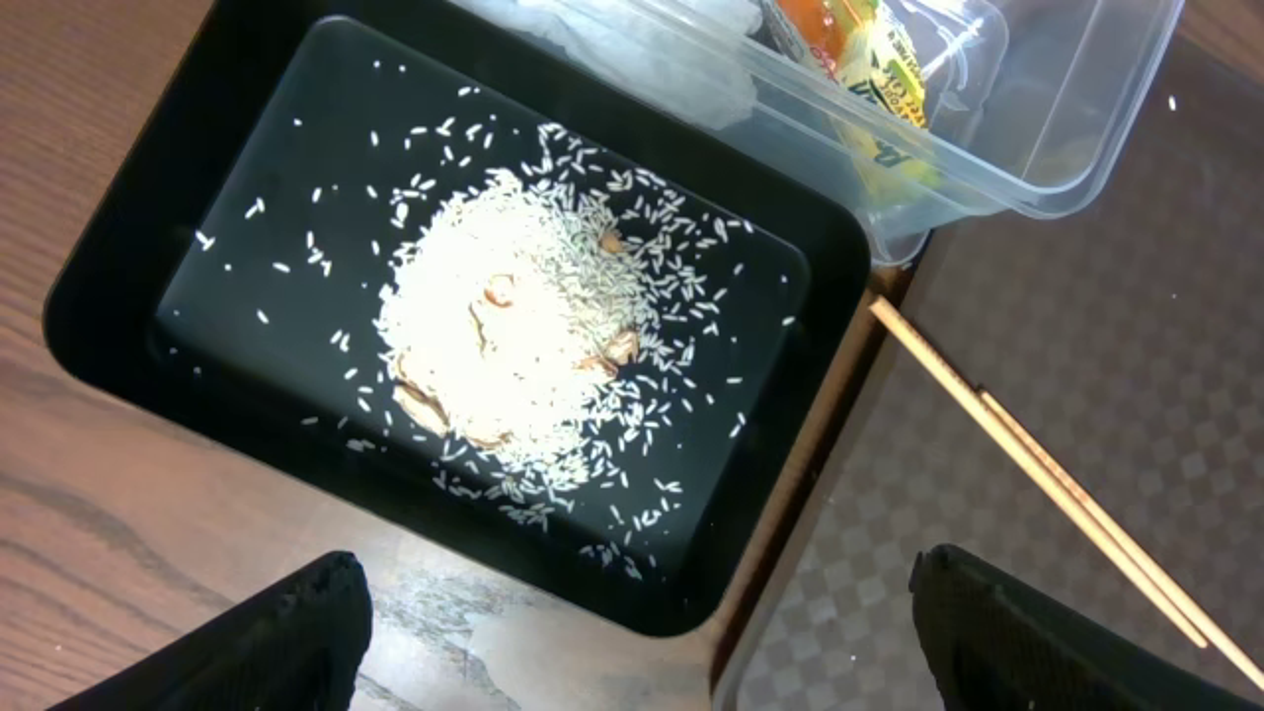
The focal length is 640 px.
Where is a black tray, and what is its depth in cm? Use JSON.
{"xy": [208, 366], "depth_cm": 26.8}
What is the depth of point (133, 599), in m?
0.27
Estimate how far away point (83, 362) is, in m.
0.24
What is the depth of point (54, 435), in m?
0.26
